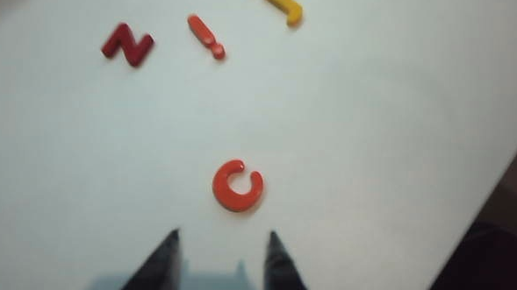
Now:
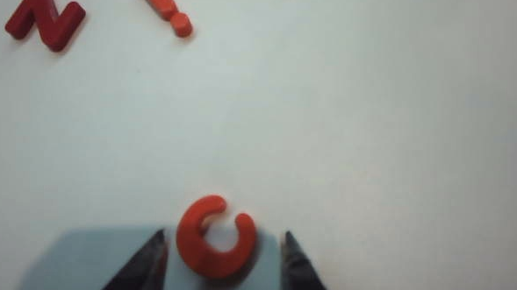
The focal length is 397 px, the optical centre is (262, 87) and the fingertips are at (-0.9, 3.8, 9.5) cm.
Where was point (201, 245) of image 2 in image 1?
[227, 189]
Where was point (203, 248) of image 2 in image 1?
[228, 191]
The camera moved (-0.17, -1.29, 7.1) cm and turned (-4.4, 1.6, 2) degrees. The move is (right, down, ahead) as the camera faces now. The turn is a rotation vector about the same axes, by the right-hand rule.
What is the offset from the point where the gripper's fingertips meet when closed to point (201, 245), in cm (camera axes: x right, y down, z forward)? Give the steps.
Same point in image 1: (227, 189)
Lens distortion: small
With the camera's turn undone = (227, 189) rotated by (4.4, -1.6, -2) degrees = (219, 159)
Parallax in y = 159 - 245 = -86 px
Pixels from centre = 159 - 87 = 72 px
Depth = (focal length * move down - pixels from centre * move ahead) / parallax = (397 * (-1.29) - 72 * 7.1) / (-86) = (-512.13 - 511.2) / (-86) = -1023.33 / (-86) = 11.9 cm
Right of the camera = (x - centre x) * depth / focal length = (201 - 262) * 11.9 / 397 = -1.8 cm
Down from the camera = (y - centre y) * depth / focal length = (245 - 87) * 11.9 / 397 = 4.7 cm
Offset = (right, down, depth) - fingertips = (-1.8, 4.7, 11.9) - (-0.9, 3.8, 9.5) = (-0.9, 0.9, 2.4) cm
Between the fingers? no
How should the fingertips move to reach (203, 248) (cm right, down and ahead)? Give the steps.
Same point in image 1: (228, 191)
Lens distortion: small
With the camera's turn undone = (228, 191) rotated by (4.4, -1.6, -2) degrees = (221, 161)
Parallax in y = 161 - 248 = -87 px
Pixels from centre = 161 - 87 = 74 px
Depth = (focal length * move down - pixels from centre * move ahead) / parallax = (397 * (-1.29) - 74 * 7.1) / (-87) = (-512.13 - 525.4) / (-87) = -1037.53 / (-87) = 11.9 cm
Right of the camera = (x - centre x) * depth / focal length = (203 - 262) * 11.9 / 397 = -1.8 cm
Down from the camera = (y - centre y) * depth / focal length = (248 - 87) * 11.9 / 397 = 4.8 cm
Offset = (right, down, depth) - fingertips = (-1.8, 4.8, 11.9) - (-0.9, 3.8, 9.5) = (-0.9, 1.0, 2.4) cm
Between the fingers? no
